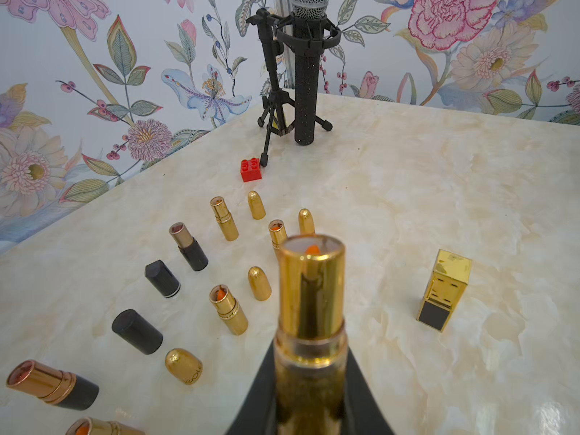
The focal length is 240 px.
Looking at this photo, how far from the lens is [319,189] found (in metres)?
0.38

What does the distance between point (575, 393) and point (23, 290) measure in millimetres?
579

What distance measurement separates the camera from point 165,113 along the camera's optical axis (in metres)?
0.55

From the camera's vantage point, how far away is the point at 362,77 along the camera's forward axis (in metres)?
0.65

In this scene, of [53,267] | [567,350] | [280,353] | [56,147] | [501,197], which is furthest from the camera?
[56,147]

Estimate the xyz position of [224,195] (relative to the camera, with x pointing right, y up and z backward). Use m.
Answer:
(-0.106, 0.035, -0.416)

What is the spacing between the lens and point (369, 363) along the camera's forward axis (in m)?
0.21

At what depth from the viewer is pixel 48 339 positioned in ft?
0.94

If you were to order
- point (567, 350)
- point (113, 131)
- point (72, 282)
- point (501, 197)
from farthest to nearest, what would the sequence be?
point (113, 131)
point (72, 282)
point (501, 197)
point (567, 350)

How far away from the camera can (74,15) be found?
0.40 meters

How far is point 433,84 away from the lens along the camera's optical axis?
550 millimetres

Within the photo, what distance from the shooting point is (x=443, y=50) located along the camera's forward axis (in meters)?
0.51

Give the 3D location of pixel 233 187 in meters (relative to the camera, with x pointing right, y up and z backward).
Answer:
(-0.095, 0.049, -0.427)

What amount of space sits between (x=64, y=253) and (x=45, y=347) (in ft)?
0.47

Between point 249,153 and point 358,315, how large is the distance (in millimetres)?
368

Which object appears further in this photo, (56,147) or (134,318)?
(56,147)

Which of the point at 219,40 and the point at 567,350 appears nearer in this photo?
the point at 567,350

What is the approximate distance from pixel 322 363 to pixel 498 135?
1.718 feet

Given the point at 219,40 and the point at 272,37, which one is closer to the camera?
the point at 272,37

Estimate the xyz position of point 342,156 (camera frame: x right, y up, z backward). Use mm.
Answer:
(97, 105, -438)

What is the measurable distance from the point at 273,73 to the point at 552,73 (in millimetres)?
528

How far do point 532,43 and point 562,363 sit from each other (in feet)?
1.75

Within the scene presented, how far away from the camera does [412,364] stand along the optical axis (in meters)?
0.20
